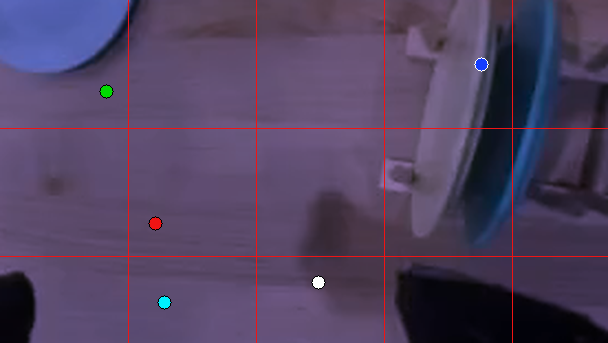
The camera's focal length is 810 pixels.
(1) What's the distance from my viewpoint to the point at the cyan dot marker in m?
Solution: 0.457 meters, roughly.
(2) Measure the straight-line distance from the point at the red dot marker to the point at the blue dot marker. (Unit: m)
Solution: Straight line: 0.222 meters.
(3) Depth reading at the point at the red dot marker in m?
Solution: About 0.458 meters from the camera.
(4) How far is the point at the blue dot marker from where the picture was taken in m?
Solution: I'd say 0.309 meters.
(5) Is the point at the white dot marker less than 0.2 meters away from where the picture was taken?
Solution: No.
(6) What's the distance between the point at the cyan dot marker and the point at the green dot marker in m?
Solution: My estimate is 0.128 meters.
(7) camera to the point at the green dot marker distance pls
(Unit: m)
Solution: The depth is 0.464 meters.
